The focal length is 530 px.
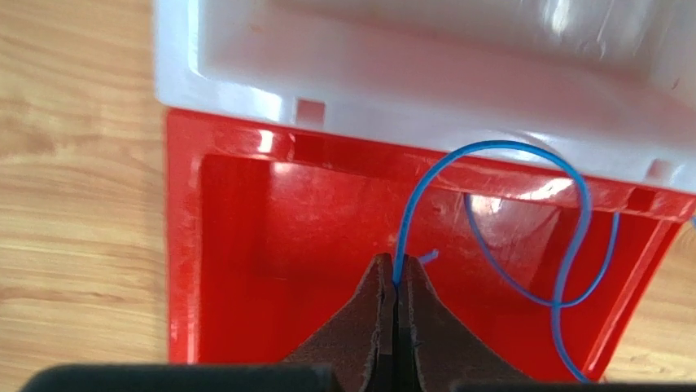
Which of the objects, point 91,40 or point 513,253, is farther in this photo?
point 513,253

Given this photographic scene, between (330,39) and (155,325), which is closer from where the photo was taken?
(330,39)

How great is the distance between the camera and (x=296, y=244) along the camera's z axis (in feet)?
0.788

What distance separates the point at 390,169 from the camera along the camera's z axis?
0.134 meters

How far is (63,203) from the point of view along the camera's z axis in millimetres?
237

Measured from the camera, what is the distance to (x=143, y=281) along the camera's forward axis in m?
0.258

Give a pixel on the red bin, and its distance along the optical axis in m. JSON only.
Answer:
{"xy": [275, 222], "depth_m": 0.234}

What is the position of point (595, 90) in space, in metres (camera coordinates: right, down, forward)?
(0.085, -0.036, 0.173)

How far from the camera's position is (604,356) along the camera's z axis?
8.31 inches

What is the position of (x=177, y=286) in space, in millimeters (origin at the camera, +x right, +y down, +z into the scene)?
(-48, 26, 155)

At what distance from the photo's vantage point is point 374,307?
10.1 cm

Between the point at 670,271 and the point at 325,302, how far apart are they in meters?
0.168

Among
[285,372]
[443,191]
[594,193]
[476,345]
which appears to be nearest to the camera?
[285,372]

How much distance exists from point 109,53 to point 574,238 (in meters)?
0.199

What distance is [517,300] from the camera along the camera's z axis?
0.818 ft

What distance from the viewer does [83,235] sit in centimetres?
24.6

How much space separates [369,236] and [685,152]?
0.137m

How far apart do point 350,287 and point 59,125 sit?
138 millimetres
